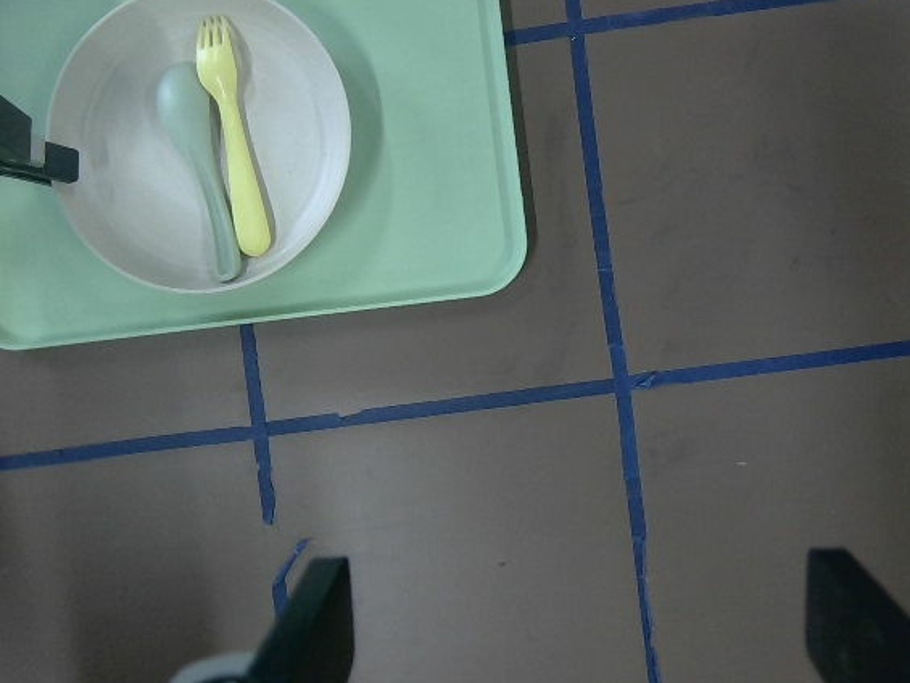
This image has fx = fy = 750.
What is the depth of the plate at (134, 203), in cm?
48.1
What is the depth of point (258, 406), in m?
0.503
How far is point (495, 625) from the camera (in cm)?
50.1
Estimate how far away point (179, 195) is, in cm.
50.4
